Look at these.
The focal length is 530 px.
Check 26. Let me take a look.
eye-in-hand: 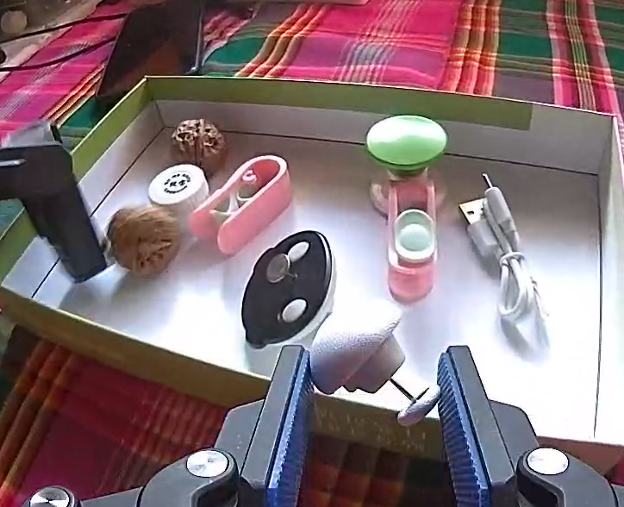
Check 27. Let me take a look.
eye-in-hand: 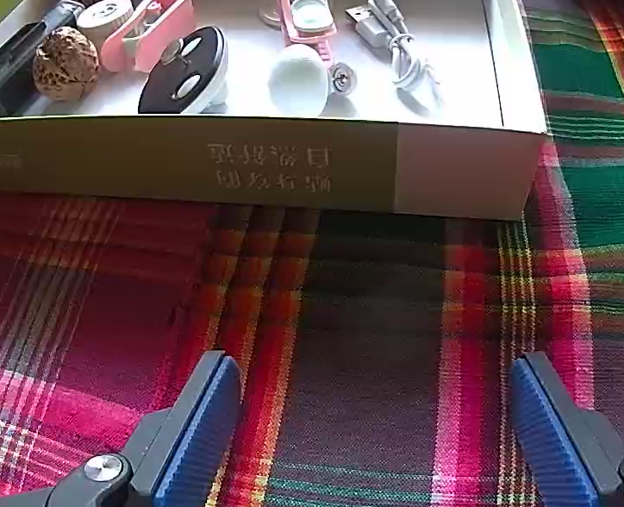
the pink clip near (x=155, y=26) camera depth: 201 mm
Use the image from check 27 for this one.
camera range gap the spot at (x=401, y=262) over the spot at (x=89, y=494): 71 mm
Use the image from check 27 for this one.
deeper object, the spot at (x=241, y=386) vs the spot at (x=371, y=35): The spot at (x=371, y=35)
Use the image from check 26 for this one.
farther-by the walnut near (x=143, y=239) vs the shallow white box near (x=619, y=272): 50 mm
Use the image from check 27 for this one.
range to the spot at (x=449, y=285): 137 mm
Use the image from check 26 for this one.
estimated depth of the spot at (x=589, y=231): 198 mm
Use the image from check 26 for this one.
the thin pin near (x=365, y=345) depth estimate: 109 mm
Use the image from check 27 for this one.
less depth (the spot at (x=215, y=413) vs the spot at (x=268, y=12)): The spot at (x=215, y=413)
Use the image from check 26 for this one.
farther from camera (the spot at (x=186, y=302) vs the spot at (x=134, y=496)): The spot at (x=186, y=302)
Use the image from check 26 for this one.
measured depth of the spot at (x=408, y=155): 201 mm
